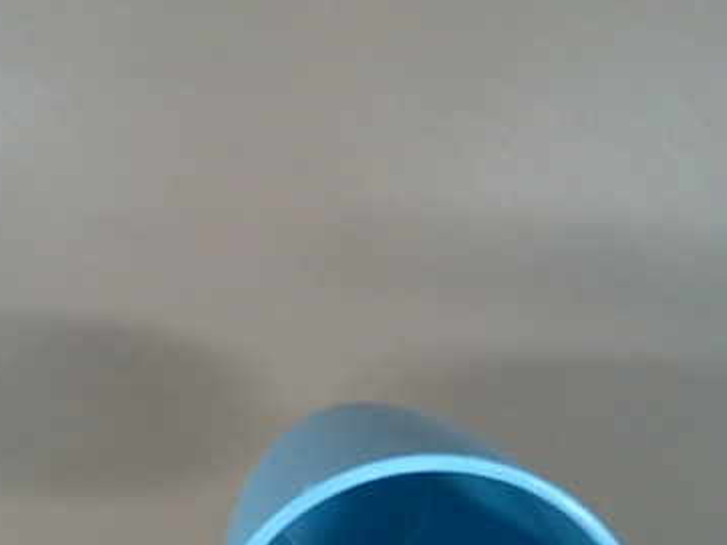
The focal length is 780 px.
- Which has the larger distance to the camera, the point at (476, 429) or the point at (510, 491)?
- The point at (476, 429).
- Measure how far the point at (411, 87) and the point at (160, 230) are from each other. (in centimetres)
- About 11.4 cm.
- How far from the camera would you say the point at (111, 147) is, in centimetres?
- About 30.2 cm.
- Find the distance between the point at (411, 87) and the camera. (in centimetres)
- About 31.8 cm.
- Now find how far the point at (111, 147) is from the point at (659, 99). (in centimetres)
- About 21.8 cm.
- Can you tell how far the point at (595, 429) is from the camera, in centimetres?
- About 34.6 cm.
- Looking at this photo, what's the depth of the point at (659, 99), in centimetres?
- About 33.4 cm.
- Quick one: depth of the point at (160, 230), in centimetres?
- About 30.8 cm.
